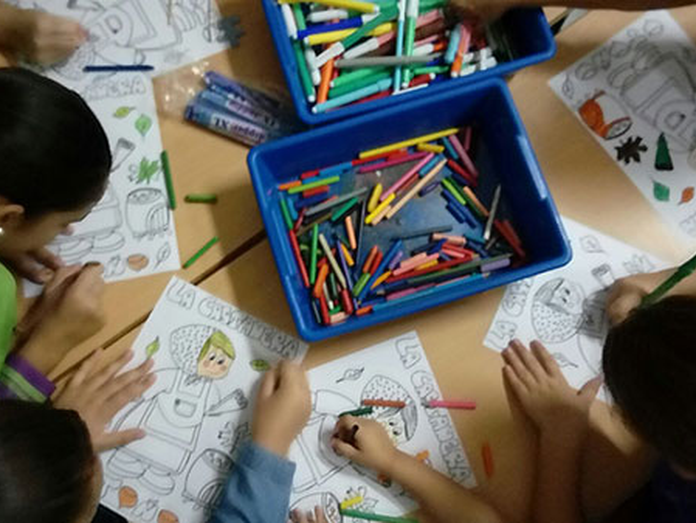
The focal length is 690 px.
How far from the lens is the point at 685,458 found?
682mm

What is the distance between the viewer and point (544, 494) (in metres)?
0.84

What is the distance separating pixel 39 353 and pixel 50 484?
0.24m

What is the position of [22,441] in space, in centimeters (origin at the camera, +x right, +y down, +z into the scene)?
(-30, 17, 63)

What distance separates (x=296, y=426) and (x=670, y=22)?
2.57ft

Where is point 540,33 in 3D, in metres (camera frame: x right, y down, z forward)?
(0.25, -0.30, 0.93)

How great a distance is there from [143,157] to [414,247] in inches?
15.0

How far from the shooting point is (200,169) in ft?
3.03

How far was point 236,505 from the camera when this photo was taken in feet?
2.59

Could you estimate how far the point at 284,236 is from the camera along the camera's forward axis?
0.87 meters

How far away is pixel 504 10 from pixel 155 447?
28.2 inches

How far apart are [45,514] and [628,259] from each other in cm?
75

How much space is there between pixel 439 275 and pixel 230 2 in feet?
1.63

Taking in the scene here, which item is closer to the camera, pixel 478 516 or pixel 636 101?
pixel 478 516

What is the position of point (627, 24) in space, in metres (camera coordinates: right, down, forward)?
(0.40, -0.34, 1.02)

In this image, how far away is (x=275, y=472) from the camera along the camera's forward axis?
2.64 ft

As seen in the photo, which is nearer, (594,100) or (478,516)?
(478,516)

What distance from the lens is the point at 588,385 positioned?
890 mm

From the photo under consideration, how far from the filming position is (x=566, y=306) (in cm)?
91

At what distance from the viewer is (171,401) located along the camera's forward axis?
84 cm
